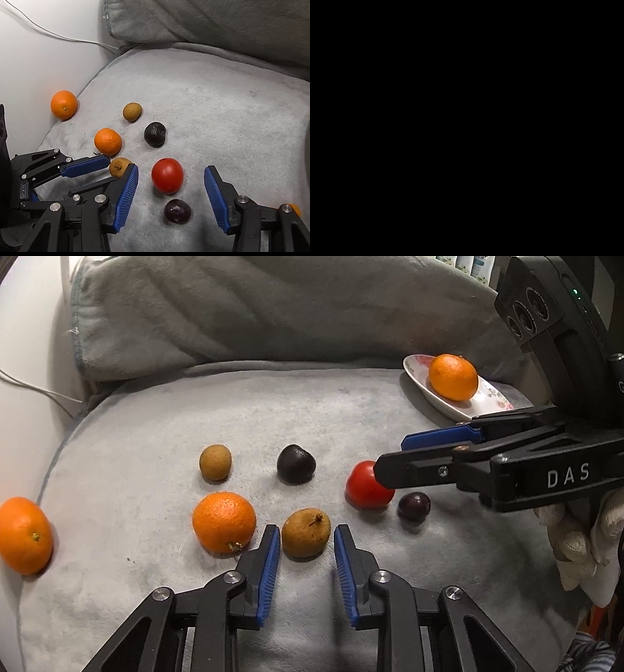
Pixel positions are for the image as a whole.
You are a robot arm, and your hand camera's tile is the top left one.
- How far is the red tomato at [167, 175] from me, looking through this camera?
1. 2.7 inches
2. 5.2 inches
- 2
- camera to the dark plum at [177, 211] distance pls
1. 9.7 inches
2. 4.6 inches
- 2
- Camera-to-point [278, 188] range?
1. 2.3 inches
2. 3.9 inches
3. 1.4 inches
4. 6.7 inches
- 2
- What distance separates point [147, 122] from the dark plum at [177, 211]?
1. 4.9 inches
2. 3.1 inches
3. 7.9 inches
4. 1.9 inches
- 1
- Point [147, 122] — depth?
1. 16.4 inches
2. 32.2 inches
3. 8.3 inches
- 3
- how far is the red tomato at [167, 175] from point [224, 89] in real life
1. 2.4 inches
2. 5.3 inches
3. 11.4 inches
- 2
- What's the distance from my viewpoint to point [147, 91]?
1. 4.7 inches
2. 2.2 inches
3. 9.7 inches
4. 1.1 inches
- 3
